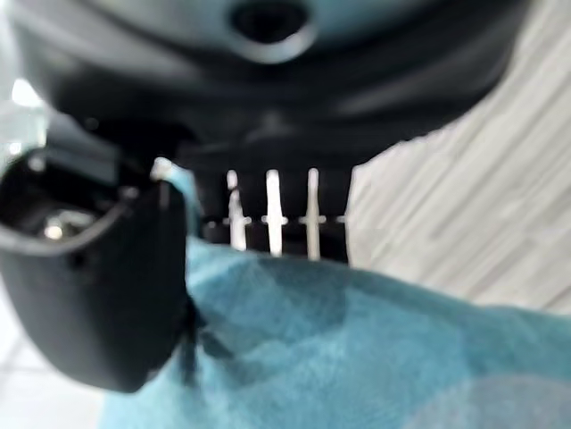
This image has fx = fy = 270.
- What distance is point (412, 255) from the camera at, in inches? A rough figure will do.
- It's about 34 in away.
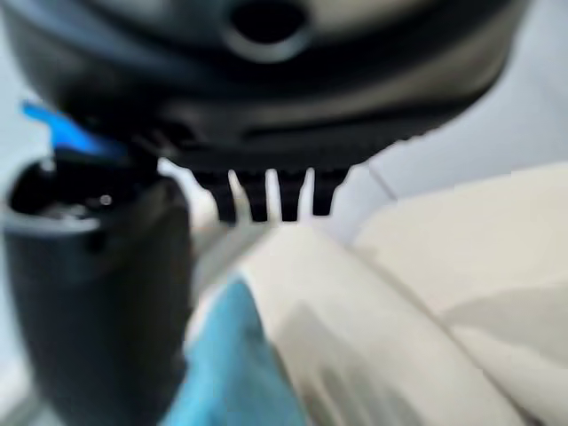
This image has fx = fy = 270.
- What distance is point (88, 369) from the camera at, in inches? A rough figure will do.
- It's about 4 in away.
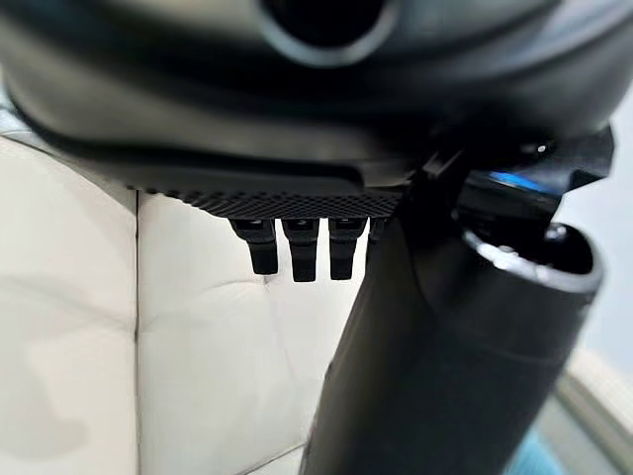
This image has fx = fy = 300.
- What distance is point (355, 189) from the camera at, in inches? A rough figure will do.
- It's about 3 in away.
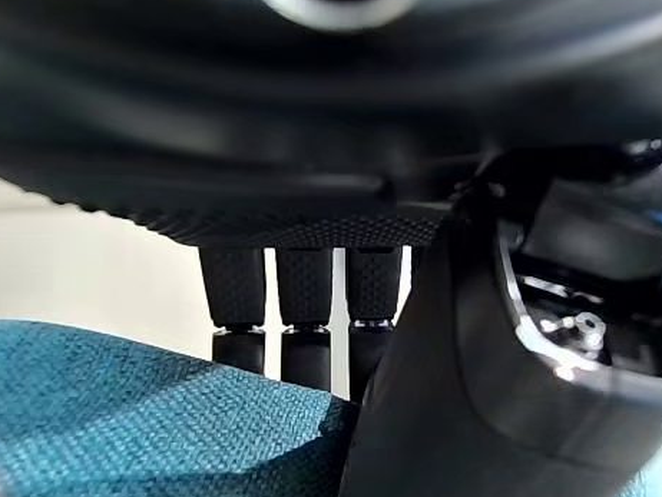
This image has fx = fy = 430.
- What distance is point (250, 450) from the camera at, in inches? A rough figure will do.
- It's about 3 in away.
